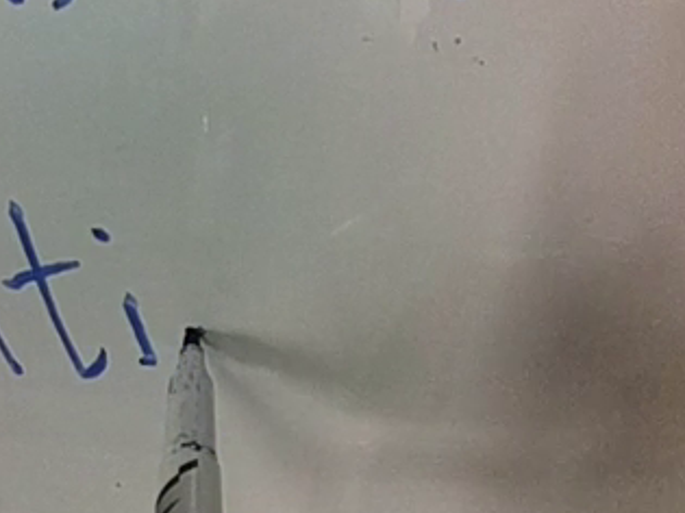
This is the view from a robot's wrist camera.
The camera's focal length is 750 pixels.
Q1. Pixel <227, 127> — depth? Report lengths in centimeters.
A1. about 12.1 centimeters

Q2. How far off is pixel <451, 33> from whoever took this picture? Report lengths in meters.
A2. about 0.103 meters

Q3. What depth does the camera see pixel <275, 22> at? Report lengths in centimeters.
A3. about 10.9 centimeters

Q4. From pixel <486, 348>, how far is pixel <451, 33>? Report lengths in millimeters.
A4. about 56 millimeters

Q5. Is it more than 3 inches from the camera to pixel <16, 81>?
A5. yes

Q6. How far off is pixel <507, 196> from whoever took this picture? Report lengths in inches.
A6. about 4.5 inches

